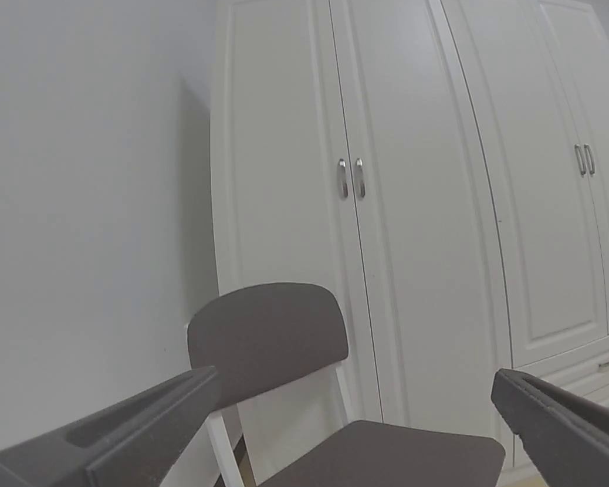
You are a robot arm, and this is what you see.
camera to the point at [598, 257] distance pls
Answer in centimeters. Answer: around 70.2 cm
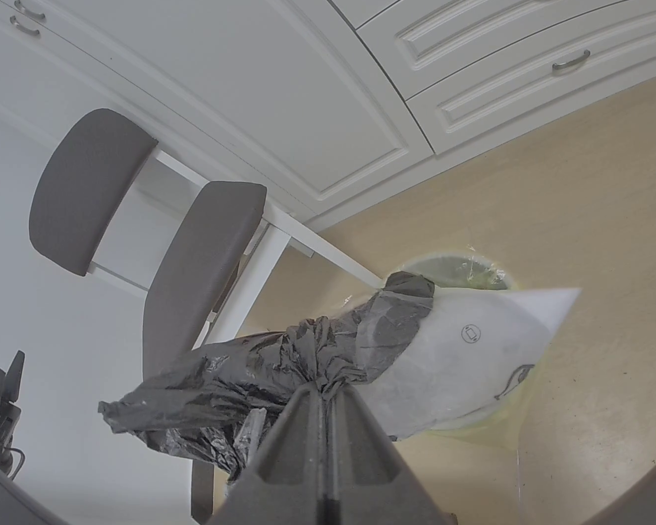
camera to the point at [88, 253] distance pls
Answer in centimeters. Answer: around 47.2 cm
